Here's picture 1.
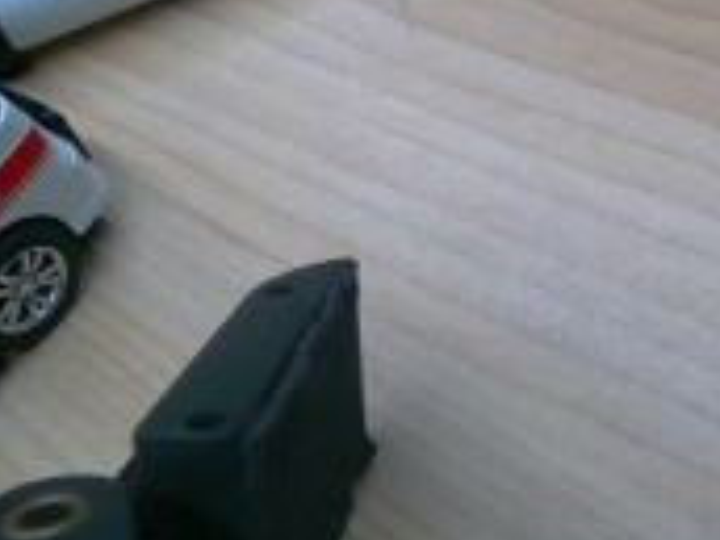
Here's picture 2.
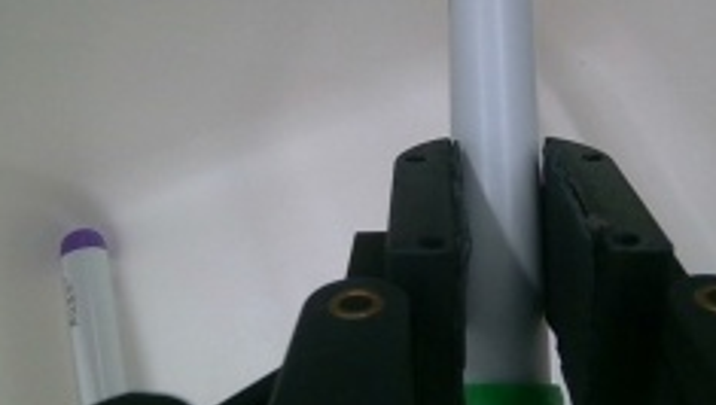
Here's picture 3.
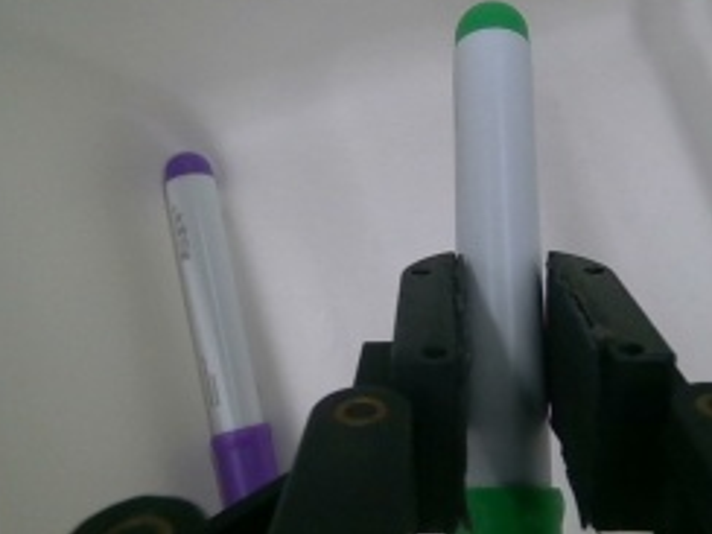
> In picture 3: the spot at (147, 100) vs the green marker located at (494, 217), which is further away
The spot at (147, 100) is the more distant one.
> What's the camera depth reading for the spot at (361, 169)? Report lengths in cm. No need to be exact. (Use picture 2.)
The camera is 25 cm from the spot at (361, 169).
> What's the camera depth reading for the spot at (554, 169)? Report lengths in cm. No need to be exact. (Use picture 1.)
12 cm or so.
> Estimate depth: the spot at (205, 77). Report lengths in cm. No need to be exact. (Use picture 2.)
It's roughly 22 cm from the lens.
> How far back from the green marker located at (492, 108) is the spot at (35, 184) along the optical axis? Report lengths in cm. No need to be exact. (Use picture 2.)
About 13 cm.
